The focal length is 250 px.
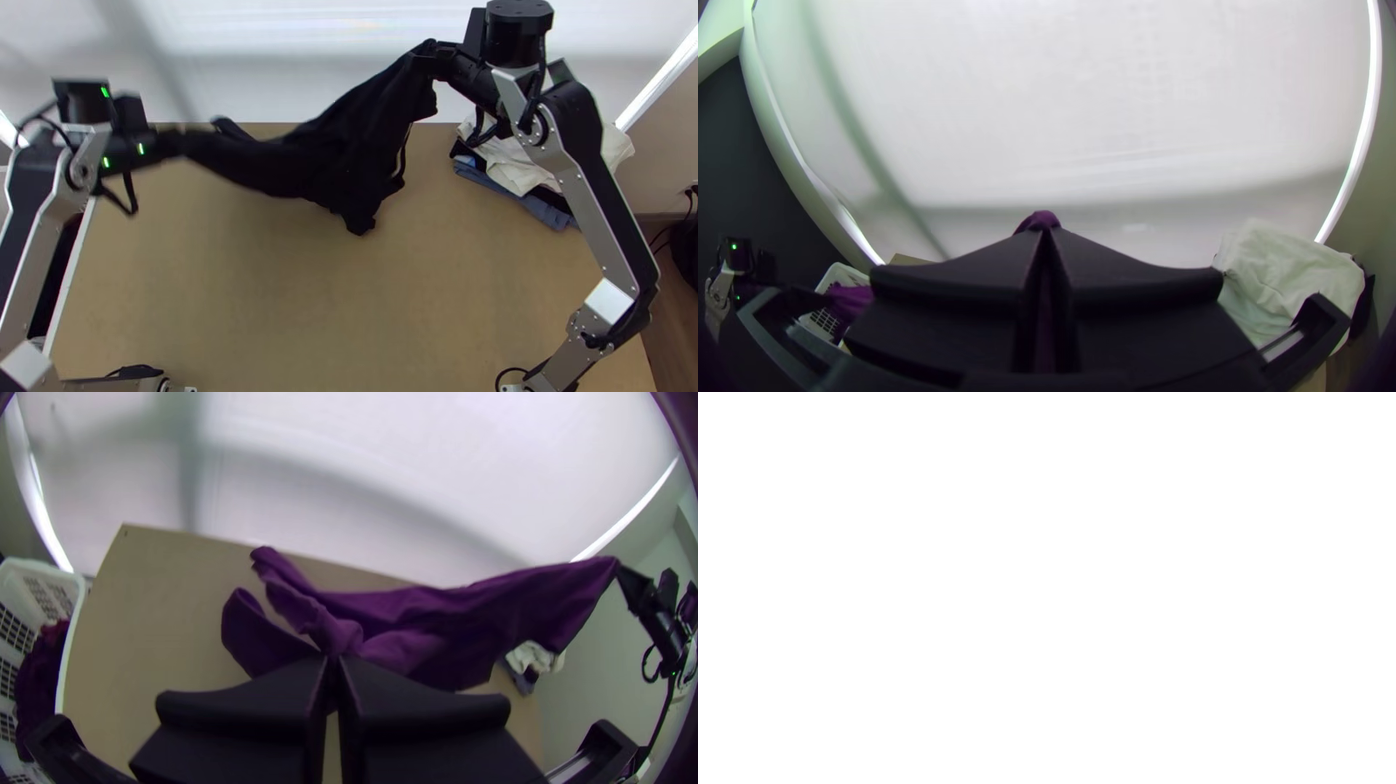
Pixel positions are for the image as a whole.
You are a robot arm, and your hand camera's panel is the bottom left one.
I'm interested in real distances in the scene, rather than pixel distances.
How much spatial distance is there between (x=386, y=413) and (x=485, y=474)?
0.254 m

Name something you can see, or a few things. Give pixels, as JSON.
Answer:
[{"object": "white plastic basket", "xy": [72, 629]}]

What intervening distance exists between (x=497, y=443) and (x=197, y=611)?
625mm

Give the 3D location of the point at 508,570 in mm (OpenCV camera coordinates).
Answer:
(642, -82, 742)

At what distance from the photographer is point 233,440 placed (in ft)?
1.154

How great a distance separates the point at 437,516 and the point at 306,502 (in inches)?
11.89

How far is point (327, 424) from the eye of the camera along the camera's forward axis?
0.345 m

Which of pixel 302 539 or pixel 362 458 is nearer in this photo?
pixel 362 458

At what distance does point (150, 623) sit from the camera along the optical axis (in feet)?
1.051

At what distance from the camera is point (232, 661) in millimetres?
352

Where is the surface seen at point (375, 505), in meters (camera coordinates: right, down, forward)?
(0.094, -0.185, 0.507)

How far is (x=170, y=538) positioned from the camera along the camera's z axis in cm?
40.2

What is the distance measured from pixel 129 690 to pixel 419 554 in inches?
28.11

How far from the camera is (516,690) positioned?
561 mm

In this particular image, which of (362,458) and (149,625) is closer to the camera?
(149,625)

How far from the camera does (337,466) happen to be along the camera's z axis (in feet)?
1.382

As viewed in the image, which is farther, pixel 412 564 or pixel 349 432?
pixel 412 564

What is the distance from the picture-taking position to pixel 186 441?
0.329 meters
